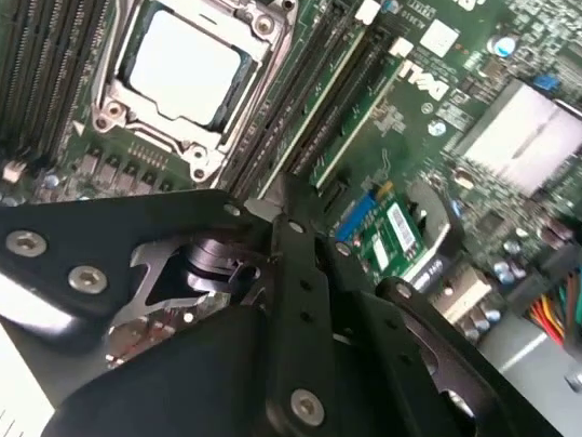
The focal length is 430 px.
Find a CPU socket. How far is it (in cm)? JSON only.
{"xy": [194, 53], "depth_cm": 19.5}
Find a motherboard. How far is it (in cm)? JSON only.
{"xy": [434, 94], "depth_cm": 20.5}
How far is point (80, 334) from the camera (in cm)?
7.1
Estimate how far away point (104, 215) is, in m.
0.092
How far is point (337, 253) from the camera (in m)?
0.128
